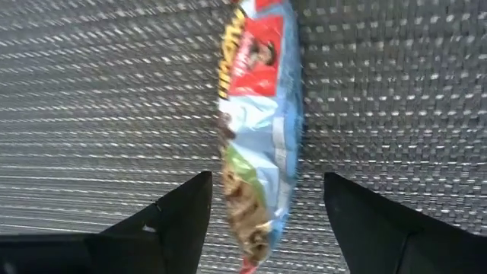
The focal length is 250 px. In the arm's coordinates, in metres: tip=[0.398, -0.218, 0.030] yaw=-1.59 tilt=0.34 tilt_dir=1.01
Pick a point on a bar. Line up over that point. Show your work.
Bar: pixel (255, 129)
Going straight down, the gripper lands at: (268, 182)
Offset right in the picture ~ -0.003 m
Offset up in the picture ~ 0.025 m
Picture right, in the arm's axes = (cos(yaw), sin(yaw)) = (cos(-1.59), sin(-1.59)) = (-0.019, -1.000)
Picture up, in the arm's axes = (-sin(yaw), cos(yaw)) = (1.000, -0.019)
Move = offset right * picture right + offset up * picture up = -0.003 * (-0.019, -1.000) + 0.025 * (1.000, -0.019) = (0.025, 0.003) m
New position = tip + move = (0.398, -0.218) + (0.025, 0.003) = (0.423, -0.215) m
Distance to move = sqrt(0.025**2 + 0.003**2) = 0.025 m
Lined up already (within 0.02 m)? 0.025 >= 0.02, so no
